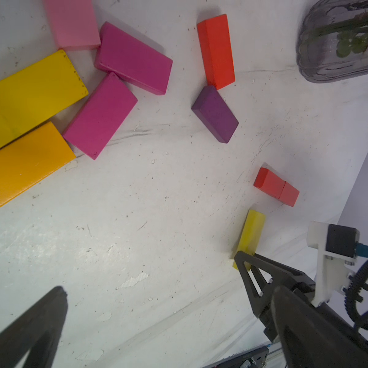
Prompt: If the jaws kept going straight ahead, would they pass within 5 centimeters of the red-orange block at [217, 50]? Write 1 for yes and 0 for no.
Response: 0

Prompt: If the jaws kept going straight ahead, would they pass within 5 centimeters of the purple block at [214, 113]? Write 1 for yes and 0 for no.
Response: 0

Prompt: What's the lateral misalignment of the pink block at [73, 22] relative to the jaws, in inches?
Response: 2.6 inches to the left

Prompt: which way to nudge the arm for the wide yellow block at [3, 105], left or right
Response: left

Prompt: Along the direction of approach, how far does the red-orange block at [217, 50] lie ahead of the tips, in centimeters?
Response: around 17.3 centimeters

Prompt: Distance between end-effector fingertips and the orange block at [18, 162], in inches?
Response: around 5.0 inches

